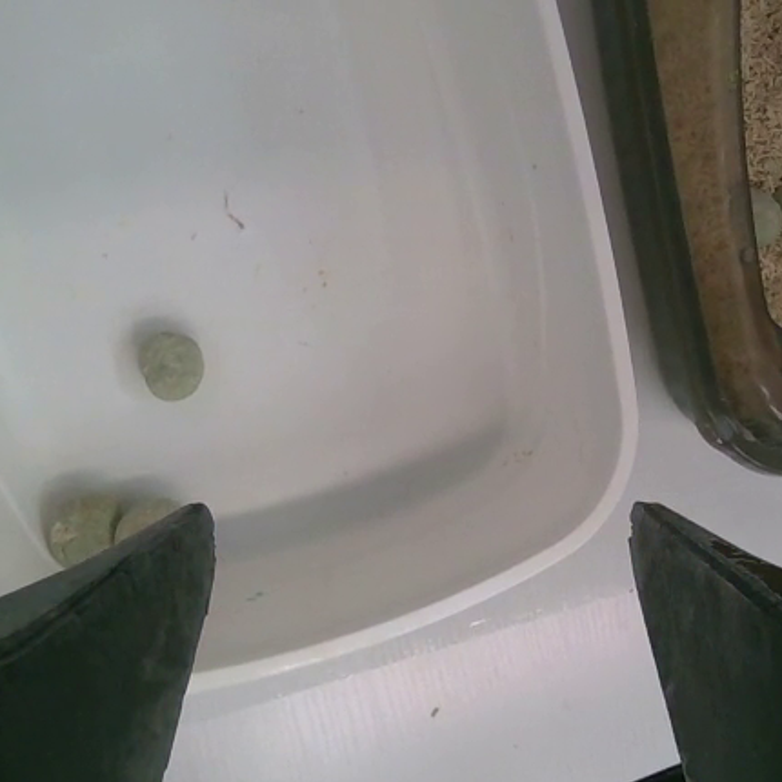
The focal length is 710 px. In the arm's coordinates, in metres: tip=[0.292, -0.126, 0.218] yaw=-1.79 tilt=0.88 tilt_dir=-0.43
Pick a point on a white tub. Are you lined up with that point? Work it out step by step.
White tub: pixel (339, 188)
Spot straight below the gripper: (323, 463)
Error right in the picture ~ 0.008 m
Error up in the picture ~ 0.133 m
Picture right, in the arm's axes = (cos(yaw), sin(yaw)) = (cos(-1.79), sin(-1.79)) = (-0.217, -0.976)
Picture up, in the arm's axes = (-sin(yaw), cos(yaw)) = (0.976, -0.217)
Move = error right * picture right + error up * picture up = 0.008 * (-0.217, -0.976) + 0.133 * (0.976, -0.217) = (0.128, -0.037) m
New position = tip + move = (0.292, -0.126) + (0.128, -0.037) = (0.420, -0.163) m
Distance to move = sqrt(0.128**2 + (-0.037)**2) = 0.133 m
Lined up (within 0.02 m)? 0.133 >= 0.02, so no
